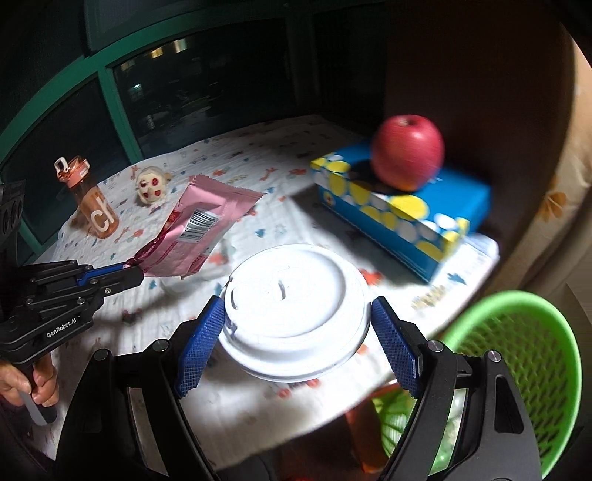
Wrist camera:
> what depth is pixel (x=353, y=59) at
It's about 478 mm away.
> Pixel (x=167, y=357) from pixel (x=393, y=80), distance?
My estimate is 438 mm.
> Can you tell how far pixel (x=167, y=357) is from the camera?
Pixel (x=167, y=357) sits about 64 mm away.
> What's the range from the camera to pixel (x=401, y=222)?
I'd say 223 mm.
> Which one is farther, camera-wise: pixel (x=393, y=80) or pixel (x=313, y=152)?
Pixel (x=313, y=152) sits farther back.
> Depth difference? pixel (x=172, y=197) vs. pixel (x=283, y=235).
Something like 138 mm.
